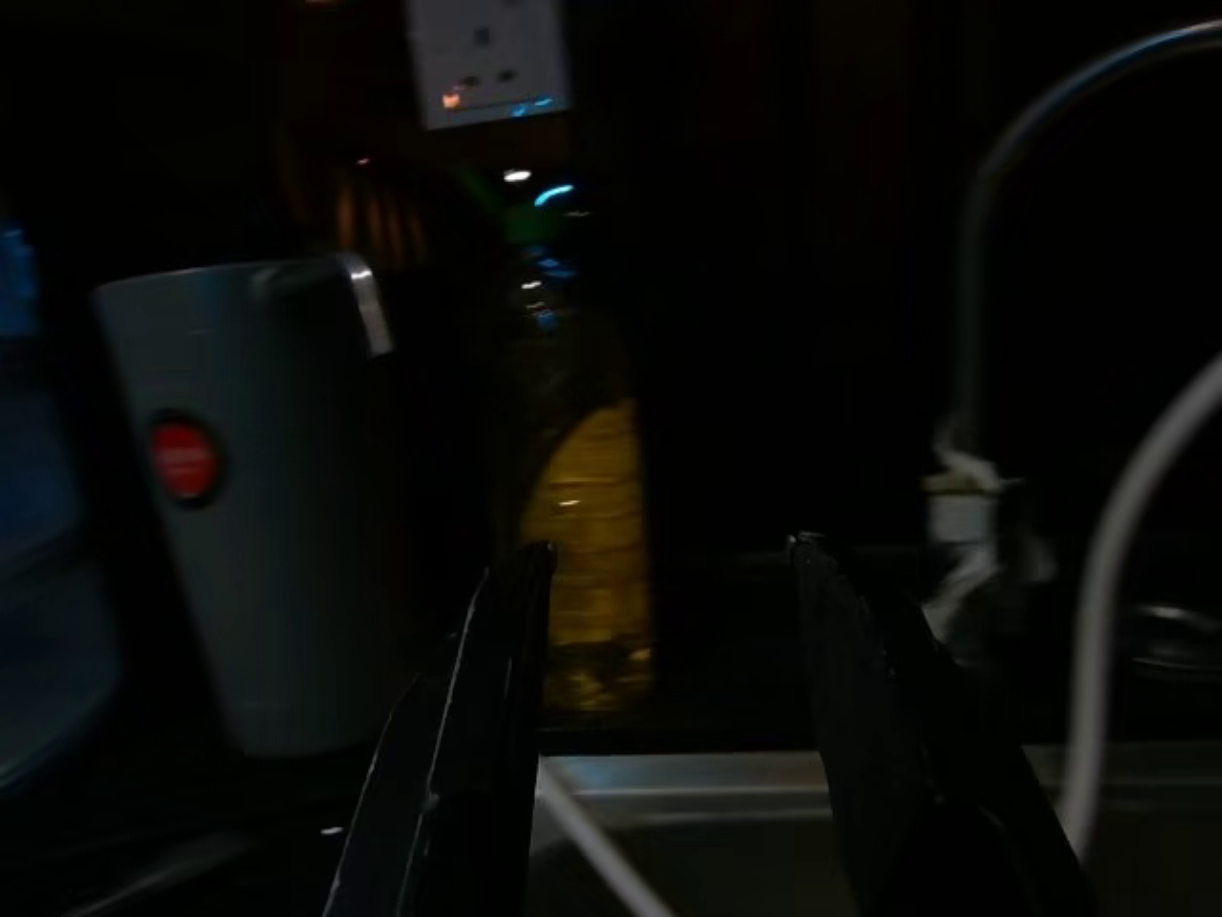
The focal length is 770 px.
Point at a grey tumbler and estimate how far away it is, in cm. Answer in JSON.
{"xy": [220, 497], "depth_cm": 34.2}
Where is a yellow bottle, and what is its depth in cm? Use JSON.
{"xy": [583, 535], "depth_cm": 40.4}
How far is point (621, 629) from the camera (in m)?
0.41
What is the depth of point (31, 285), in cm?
42.5
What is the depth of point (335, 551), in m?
0.36
